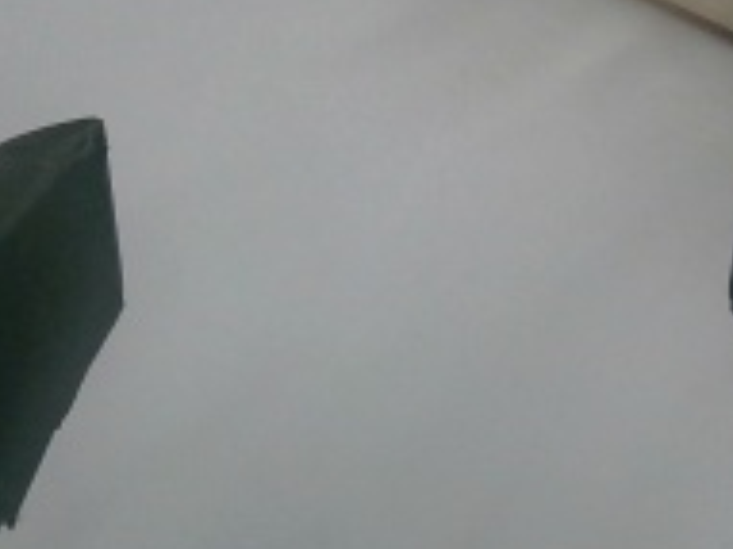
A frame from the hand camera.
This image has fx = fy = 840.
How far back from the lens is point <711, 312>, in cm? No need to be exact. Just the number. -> 25
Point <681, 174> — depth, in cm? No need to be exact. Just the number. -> 29
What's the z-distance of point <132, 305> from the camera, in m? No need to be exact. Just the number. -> 0.24
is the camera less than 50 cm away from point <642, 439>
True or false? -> True.
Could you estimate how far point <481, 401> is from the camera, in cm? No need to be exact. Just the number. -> 23
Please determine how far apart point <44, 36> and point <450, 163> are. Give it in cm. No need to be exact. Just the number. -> 17
